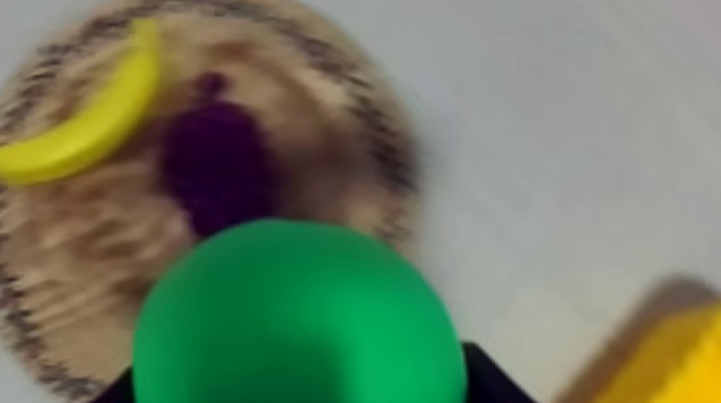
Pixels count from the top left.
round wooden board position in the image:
(x=68, y=265)
